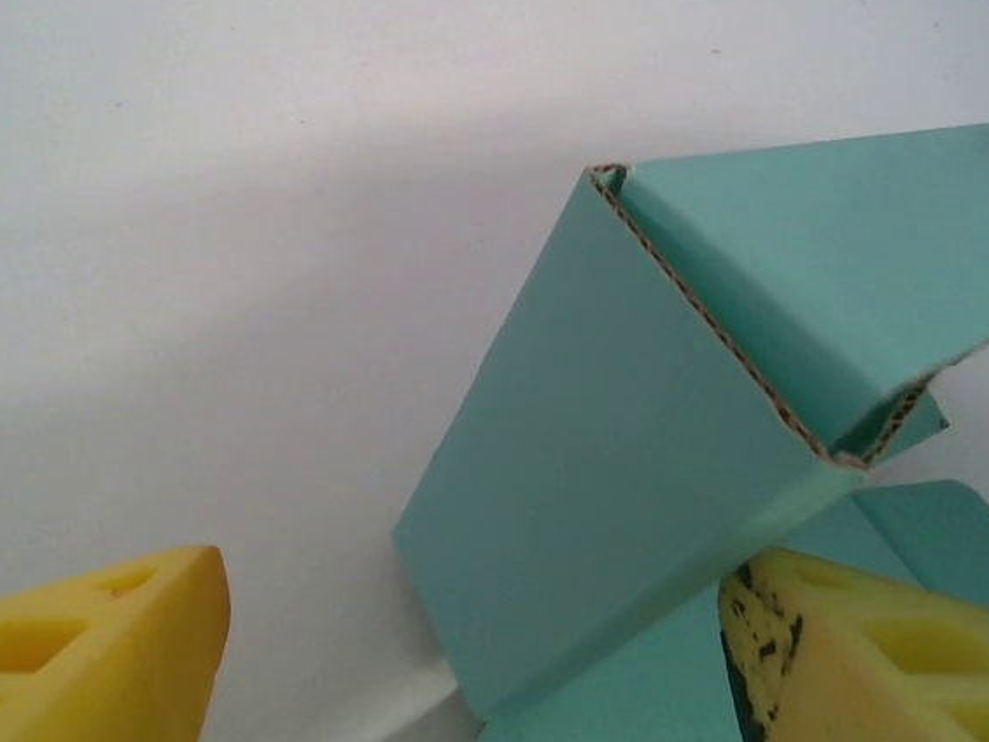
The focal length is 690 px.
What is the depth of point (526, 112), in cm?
24.8
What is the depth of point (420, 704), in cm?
14.4
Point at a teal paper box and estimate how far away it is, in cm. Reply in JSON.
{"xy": [732, 328], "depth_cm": 7.3}
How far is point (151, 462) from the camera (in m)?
0.147
